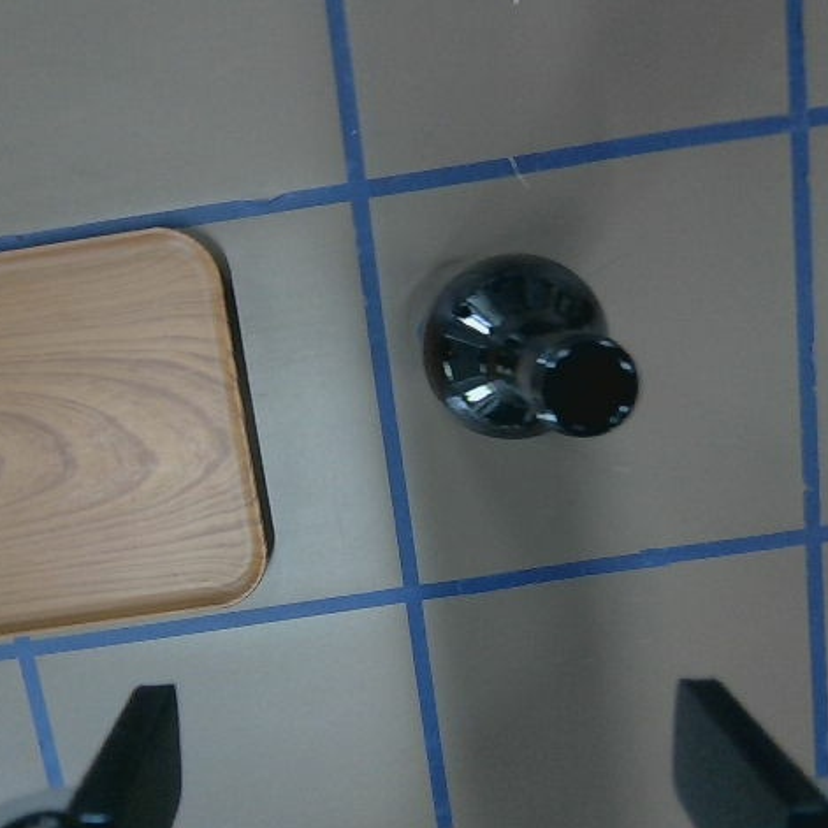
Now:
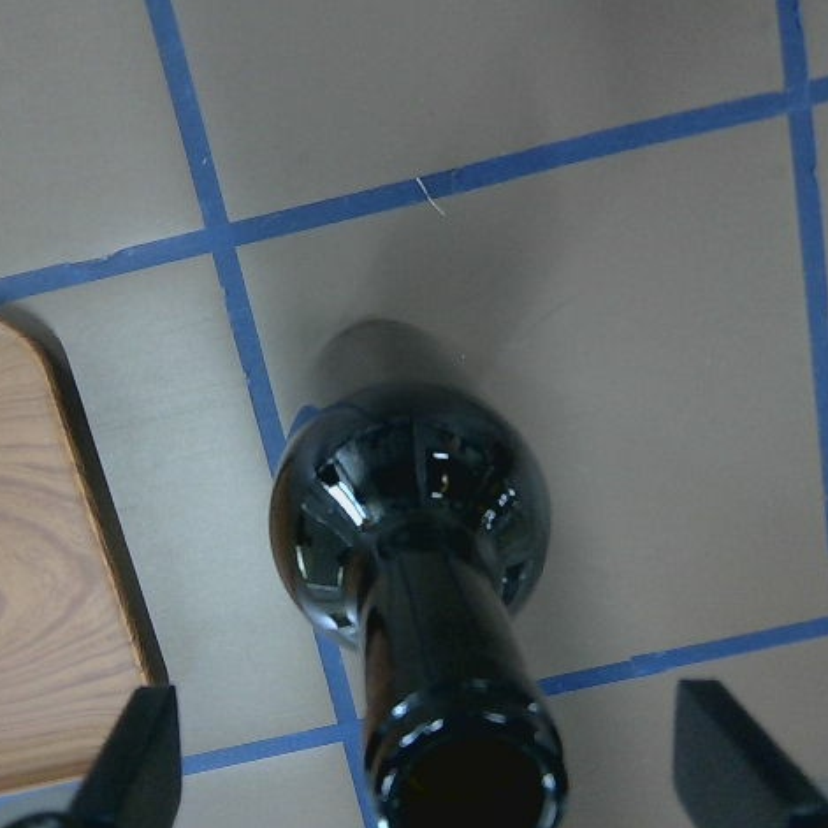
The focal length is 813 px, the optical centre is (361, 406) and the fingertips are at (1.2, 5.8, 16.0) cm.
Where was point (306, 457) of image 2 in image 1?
[444, 310]
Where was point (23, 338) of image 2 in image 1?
[206, 252]
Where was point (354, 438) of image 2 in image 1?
[480, 287]
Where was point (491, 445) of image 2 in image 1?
[579, 299]
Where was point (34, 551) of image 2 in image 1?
[185, 422]
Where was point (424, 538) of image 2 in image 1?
[541, 328]
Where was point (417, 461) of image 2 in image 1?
[528, 295]
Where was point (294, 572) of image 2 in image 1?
[442, 379]
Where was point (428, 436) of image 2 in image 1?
[535, 283]
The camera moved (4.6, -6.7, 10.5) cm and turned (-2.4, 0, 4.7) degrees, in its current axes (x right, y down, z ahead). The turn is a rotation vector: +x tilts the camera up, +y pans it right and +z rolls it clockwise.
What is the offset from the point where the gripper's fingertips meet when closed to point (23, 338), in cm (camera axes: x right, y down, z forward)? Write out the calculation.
In image 1: (206, 252)
Lens distortion: small
Without the rotation = (206, 252) rotated by (2.4, 0, -4.7) degrees = (191, 230)
Disparity in x = 191 - 23 = 168 px
Pixels from centre = 191 - 361 = -170 px
Depth = (focal length * move right - pixels from centre * move ahead) / disparity = (813 * 4.6 - (-170) * 10.5) / 168 = (3739.8 - (-1785)) / 168 = 5524.8 / 168 = 32.9 cm
Right of the camera = (x - centre x) * depth / focal length = (23 - 361) * 32.9 / 813 = -13.7 cm
Down from the camera = (y - centre y) * depth / focal length = (338 - 406) * 32.9 / 813 = -2.8 cm
Offset = (right, down, depth) - fingertips = (-13.7, -2.8, 32.9) - (1.2, 5.8, 16.0) = (-14.9, -8.6, 16.9) cm
Would the fingertips close on that exact spot? no
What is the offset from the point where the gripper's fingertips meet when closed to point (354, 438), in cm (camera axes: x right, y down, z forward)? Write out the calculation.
In image 1: (480, 287)
Lens distortion: small
Without the rotation = (480, 287) rotated by (2.4, 0, -4.7) degrees = (469, 243)
Disparity in y = 243 - 438 = -195 px
Pixels from centre = 243 - 406 = -163 px
Depth = (focal length * move down - pixels from centre * move ahead) / disparity = (813 * (-6.7) - (-163) * 10.5) / (-195) = (-5447.1 - (-1711.5)) / (-195) = -3735.6 / (-195) = 19.2 cm
Right of the camera = (x - centre x) * depth / focal length = (354 - 361) * 19.2 / 813 = -0.2 cm
Down from the camera = (y - centre y) * depth / focal length = (438 - 406) * 19.2 / 813 = 0.8 cm
Offset = (right, down, depth) - fingertips = (-0.2, 0.8, 19.2) - (1.2, 5.8, 16.0) = (-1.4, -5.0, 3.2) cm
Would the fingertips close on that exact spot? no
